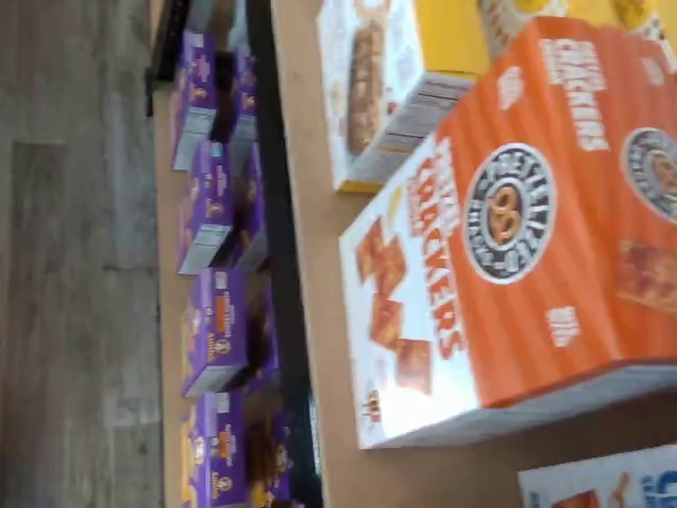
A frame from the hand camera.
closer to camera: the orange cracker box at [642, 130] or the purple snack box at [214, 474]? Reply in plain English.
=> Pretty sure it's the orange cracker box.
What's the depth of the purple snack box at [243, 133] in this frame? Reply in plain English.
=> It's 1052 mm away.
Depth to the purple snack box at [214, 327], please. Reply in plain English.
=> Depth: 842 mm.
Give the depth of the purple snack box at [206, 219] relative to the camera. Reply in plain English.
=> I'd say 899 mm.
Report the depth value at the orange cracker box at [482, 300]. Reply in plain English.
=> I'd say 267 mm.
